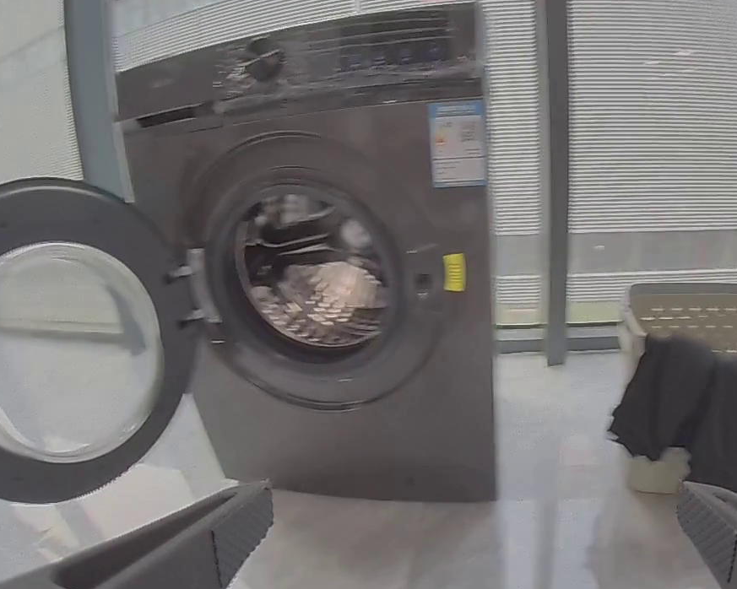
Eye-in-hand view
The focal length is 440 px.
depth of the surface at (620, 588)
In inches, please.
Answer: 21.1 in
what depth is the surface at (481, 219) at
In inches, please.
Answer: 21.9 in
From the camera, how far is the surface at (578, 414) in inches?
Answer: 37.2 in
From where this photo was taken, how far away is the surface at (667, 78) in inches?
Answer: 35.3 in
